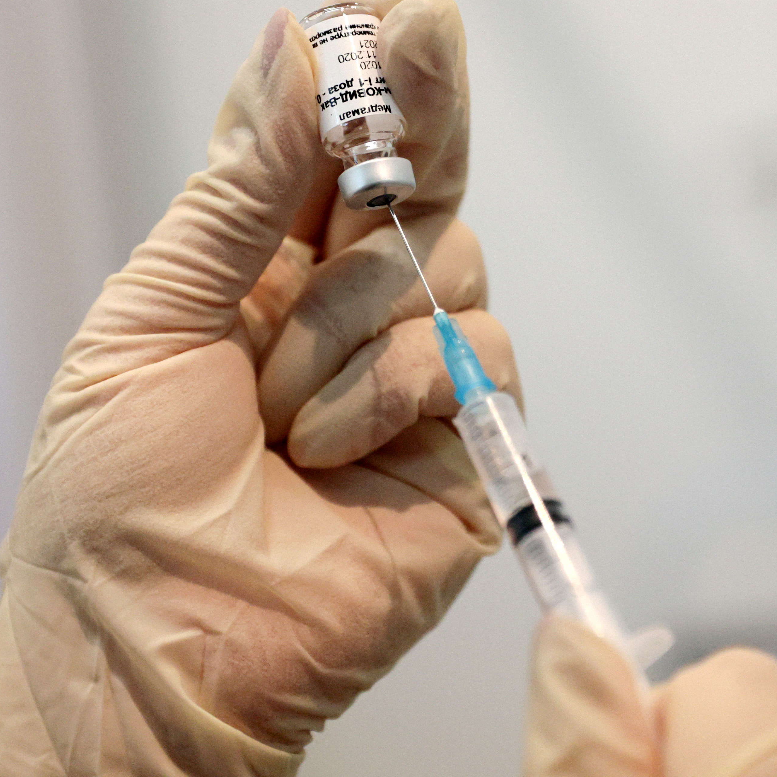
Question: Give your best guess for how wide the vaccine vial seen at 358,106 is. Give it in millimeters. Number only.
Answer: 13

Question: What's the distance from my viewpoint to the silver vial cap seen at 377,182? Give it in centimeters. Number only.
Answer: 14.6

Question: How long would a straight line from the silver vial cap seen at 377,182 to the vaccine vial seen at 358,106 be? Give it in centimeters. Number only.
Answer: 1.4

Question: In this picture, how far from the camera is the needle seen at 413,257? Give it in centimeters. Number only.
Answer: 16.8

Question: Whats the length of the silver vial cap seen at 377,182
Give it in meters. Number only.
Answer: 0.013

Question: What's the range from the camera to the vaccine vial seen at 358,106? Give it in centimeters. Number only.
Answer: 14.7

